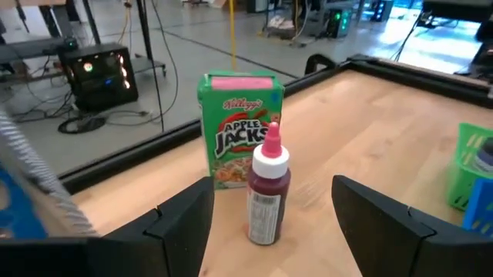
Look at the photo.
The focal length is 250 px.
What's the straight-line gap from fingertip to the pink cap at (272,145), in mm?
71
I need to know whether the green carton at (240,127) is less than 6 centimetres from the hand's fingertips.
no
